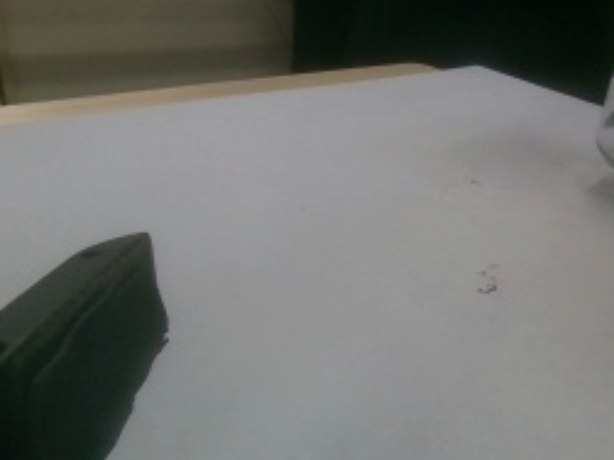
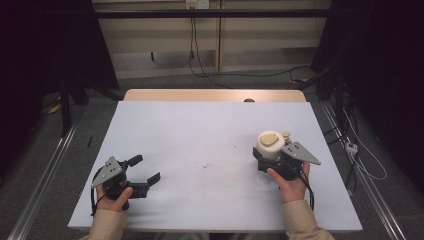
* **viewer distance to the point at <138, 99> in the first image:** 51.0 cm
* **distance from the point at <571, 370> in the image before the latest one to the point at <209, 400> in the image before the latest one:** 15.0 cm
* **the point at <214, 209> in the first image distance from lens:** 30.6 cm
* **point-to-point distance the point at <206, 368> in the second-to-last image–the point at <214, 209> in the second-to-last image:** 12.1 cm
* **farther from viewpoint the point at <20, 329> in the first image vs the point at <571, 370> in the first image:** The point at <571, 370> in the first image
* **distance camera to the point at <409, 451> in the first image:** 18.0 cm
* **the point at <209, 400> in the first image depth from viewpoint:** 19.2 cm
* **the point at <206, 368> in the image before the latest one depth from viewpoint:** 20.5 cm
